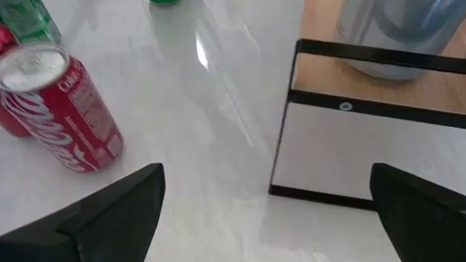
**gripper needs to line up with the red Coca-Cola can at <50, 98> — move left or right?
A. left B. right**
A

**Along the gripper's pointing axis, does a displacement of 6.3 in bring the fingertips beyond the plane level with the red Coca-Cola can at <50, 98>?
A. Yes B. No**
A

